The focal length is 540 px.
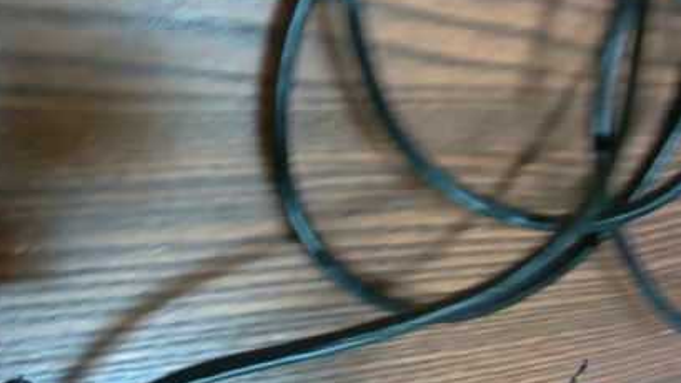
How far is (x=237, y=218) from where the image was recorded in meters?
0.130

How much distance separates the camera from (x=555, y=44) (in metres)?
0.158

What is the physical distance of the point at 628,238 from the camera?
0.189 m

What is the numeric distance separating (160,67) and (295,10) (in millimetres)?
33

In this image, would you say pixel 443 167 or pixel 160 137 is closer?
pixel 160 137

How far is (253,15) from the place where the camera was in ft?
0.400

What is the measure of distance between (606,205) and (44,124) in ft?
0.541

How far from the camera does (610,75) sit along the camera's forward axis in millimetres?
169

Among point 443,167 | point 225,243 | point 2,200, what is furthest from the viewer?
point 443,167

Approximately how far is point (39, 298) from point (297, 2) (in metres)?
0.088

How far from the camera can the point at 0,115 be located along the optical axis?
10.5 cm

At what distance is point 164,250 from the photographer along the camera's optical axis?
0.407 ft

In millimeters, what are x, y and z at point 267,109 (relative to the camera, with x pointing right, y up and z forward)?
(-17, 19, 128)

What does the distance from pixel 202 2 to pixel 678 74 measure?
151 mm

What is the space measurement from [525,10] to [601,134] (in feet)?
0.160

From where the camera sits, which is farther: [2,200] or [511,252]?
[511,252]

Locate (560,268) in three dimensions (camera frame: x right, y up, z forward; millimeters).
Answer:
(71, -25, 178)

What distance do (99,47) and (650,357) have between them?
0.216 metres

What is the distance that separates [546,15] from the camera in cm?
15.4

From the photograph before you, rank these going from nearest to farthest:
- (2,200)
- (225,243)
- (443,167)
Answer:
(2,200) → (225,243) → (443,167)

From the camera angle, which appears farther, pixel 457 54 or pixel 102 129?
pixel 457 54

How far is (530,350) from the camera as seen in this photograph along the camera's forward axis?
18.2 centimetres

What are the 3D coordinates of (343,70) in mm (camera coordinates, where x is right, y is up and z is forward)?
(1, 29, 133)
